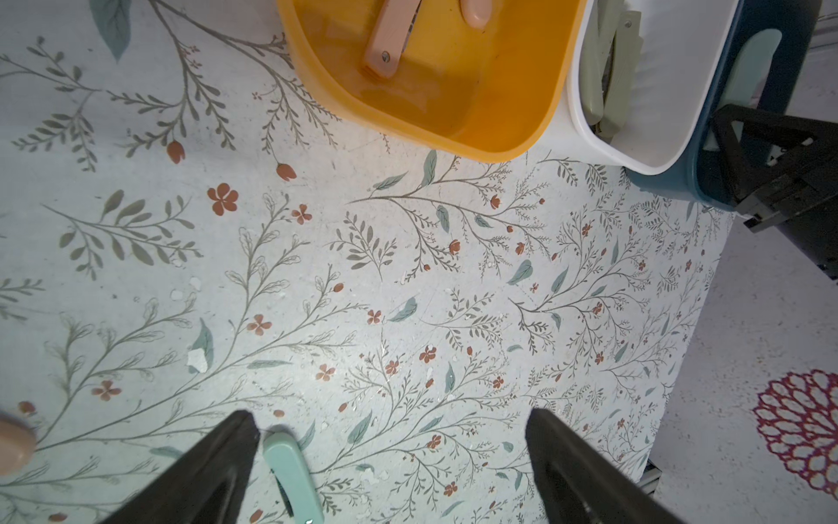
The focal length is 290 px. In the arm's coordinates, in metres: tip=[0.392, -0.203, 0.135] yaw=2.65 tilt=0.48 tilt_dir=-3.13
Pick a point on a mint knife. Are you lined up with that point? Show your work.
Mint knife: at (289, 472)
Going straight down, the gripper lands at: (324, 294)
Offset right in the image ≈ -0.036 m
Offset up in the image ≈ -0.133 m
Image right, in the arm's axes = (cos(yaw), sin(yaw)) = (cos(2.65), sin(2.65)) = (-0.882, 0.472)
Image up, in the arm's axes = (-sin(yaw), cos(yaw)) = (-0.472, -0.882)
Move = offset right × image right + offset up × image up = -0.036 × (-0.882, 0.472) + (-0.133) × (-0.472, -0.882) = (0.095, 0.100) m
Target = tip + move = (0.392, -0.203) + (0.095, 0.100) = (0.487, -0.103) m
Distance to move = √(0.095² + 0.100²) = 0.138 m
Lined up (within 0.02 m)? 0.138 ≥ 0.02, so no
